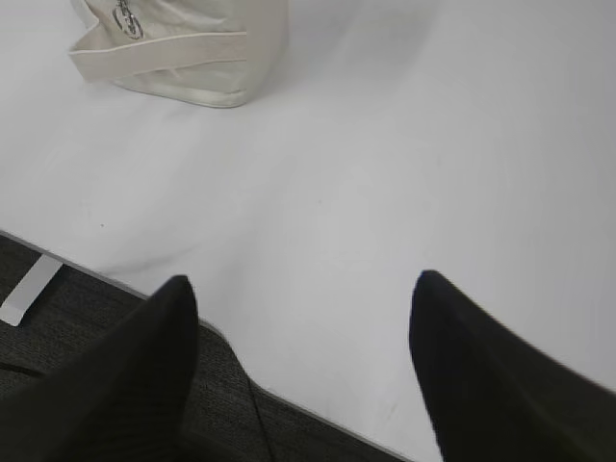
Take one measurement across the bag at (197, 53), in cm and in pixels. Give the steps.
Physical size ≈ 17.2 cm
Edges: (69, 53), (278, 53)
Size in the image = 278 - 69 = 209 px
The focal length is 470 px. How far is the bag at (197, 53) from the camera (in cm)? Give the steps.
Depth = focal length · physical size / size in the image = 470 · 17.2 / 209 = 38.7 cm
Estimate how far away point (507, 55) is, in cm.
44.6
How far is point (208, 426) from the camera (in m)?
1.005
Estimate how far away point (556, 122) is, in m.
0.402
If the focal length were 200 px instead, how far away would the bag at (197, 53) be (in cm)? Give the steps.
Depth = focal length · physical size / size in the image = 200 · 17.2 / 209 = 16.5 cm
